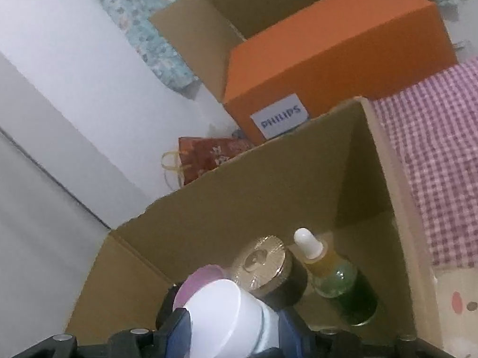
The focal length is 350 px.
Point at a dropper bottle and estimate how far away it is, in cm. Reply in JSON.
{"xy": [339, 281], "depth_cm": 20.6}
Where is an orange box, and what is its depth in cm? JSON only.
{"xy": [373, 39], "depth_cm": 45.3}
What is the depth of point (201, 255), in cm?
37.2
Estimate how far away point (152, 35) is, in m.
1.166
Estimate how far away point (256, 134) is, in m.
0.626
